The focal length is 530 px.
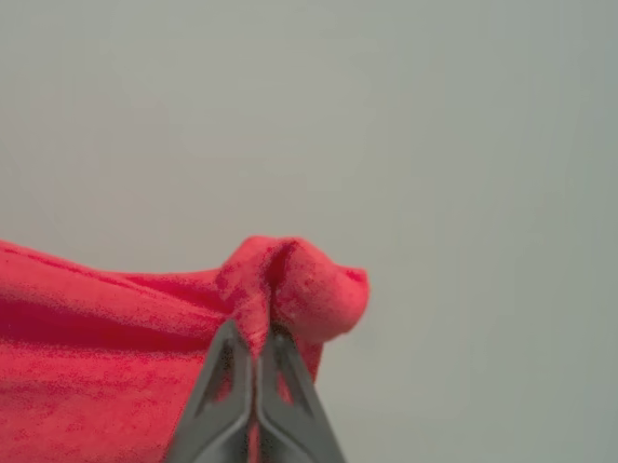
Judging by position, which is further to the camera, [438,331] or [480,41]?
[480,41]

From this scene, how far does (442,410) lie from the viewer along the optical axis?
38.0 centimetres

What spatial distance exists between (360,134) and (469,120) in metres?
0.08

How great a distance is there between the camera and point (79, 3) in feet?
1.21

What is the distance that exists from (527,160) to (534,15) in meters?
0.10

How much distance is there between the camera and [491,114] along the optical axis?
0.40m

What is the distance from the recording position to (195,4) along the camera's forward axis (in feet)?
1.24

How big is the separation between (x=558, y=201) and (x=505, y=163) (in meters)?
0.04

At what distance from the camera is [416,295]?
364mm

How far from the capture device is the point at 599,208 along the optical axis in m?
0.38

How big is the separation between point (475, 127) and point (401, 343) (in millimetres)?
158

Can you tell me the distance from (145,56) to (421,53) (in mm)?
193

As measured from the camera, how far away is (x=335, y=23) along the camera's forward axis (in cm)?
39.3

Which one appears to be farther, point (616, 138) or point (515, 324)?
point (616, 138)

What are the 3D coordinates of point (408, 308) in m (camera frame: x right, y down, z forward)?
(0.066, 0.052, 0.364)

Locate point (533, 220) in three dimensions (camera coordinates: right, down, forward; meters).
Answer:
(0.147, -0.006, 0.376)

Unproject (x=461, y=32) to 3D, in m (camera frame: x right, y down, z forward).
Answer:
(0.105, -0.138, 0.402)

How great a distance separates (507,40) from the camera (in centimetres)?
40.6

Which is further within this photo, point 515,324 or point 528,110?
point 528,110

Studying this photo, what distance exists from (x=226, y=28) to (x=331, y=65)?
0.255 feet

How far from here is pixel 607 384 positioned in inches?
13.81
